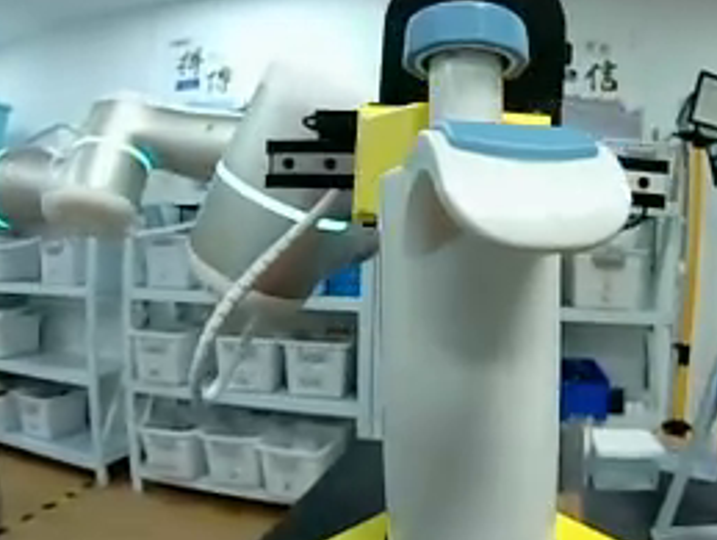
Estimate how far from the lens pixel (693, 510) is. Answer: The range from the camera to pixel (693, 510) is 66.4 centimetres.
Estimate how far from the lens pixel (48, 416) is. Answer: The range from the camera to pixel (48, 416) is 279.0 centimetres.
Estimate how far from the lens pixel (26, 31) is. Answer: The range from the camera to pixel (26, 31) is 342.3 centimetres.
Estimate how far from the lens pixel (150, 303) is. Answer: The range from the camera to pixel (150, 303) is 304.1 centimetres.
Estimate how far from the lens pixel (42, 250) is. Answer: The range from the camera to pixel (42, 250) is 267.9 centimetres.
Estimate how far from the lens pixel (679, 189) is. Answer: The range from the camera to pixel (679, 189) is 196.5 centimetres.
